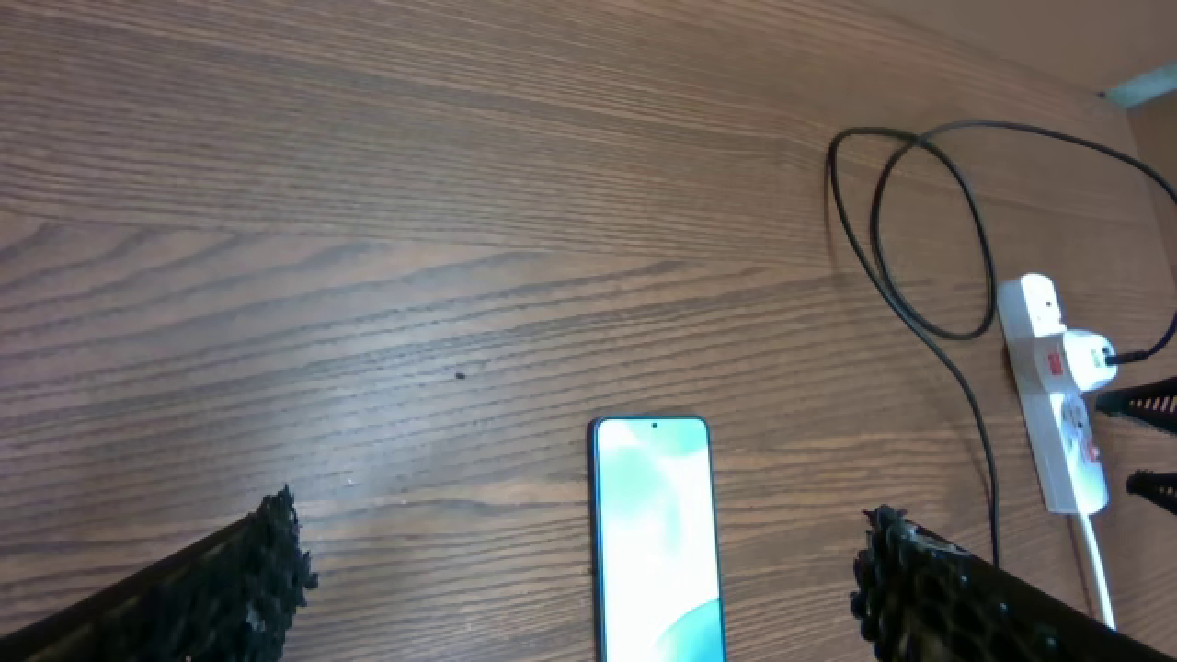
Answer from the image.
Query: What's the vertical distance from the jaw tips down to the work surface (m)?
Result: 0.198 m
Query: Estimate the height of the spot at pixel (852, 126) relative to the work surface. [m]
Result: 0.000 m
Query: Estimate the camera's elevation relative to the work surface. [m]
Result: 0.287 m
